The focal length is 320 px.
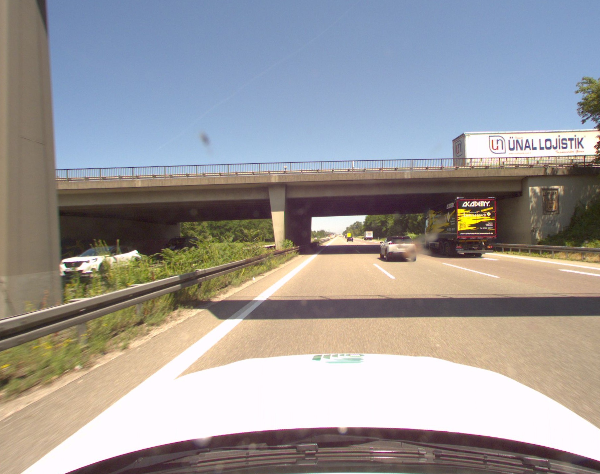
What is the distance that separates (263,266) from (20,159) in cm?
1003

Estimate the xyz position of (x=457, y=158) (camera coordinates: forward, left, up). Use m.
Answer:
(24.91, -12.97, 6.36)

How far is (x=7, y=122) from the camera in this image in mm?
5054

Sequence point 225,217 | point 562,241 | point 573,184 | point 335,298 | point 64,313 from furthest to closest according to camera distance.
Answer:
1. point 225,217
2. point 573,184
3. point 562,241
4. point 335,298
5. point 64,313

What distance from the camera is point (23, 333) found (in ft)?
12.6

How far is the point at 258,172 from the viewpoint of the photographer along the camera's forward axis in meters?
26.7

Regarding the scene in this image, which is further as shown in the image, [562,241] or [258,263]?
[562,241]

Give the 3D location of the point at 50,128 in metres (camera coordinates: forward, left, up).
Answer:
(5.68, 4.02, 1.76)

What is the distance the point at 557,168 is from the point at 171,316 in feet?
100.0

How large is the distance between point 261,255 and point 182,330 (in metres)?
9.63

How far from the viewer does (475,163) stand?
27374 millimetres

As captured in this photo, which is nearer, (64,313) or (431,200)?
(64,313)

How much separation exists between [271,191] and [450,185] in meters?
15.2

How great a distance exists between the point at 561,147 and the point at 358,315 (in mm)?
32362

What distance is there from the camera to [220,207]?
35.4 metres

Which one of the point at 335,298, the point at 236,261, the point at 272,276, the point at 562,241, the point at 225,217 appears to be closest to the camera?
the point at 335,298

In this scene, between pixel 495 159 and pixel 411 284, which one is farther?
pixel 495 159

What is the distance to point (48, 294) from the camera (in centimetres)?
557

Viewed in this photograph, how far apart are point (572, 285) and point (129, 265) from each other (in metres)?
12.5

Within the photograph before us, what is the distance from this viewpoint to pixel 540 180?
81.0ft

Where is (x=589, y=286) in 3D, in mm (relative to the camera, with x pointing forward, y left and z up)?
(8520, -8475, -1427)

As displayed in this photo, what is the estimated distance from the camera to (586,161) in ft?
87.4

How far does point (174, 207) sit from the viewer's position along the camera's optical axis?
32.9m
